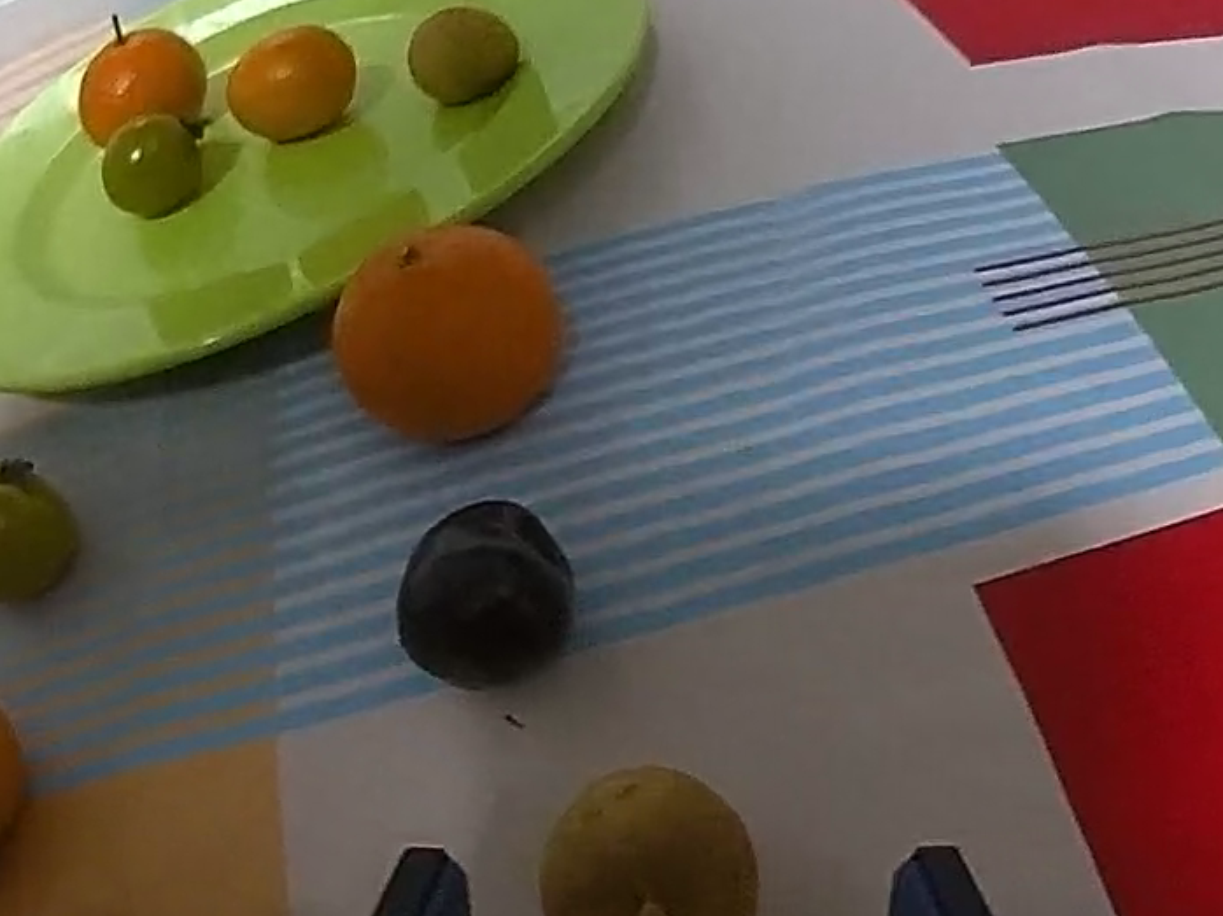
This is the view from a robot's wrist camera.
Input: If this photo were rotated 90 degrees clockwise, would the green fruit at (6, 528) end up nearer the top or bottom?
Output: Top
Input: Which side of the orange at (452, 323), left or right from the camera's view, can a gripper come in from sideways with no risk of bumping the green fruit at (6, 528)?
Output: Right
